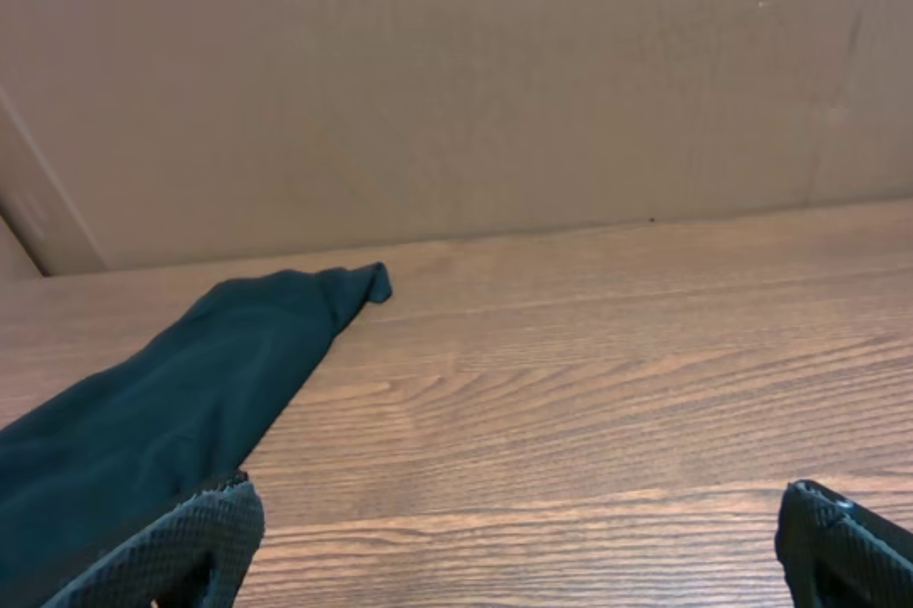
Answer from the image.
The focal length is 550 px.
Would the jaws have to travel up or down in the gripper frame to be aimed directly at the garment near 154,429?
down

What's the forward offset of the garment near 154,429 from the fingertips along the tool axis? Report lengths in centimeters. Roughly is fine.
approximately 20 centimeters

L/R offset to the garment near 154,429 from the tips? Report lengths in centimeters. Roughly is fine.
left 23 centimeters

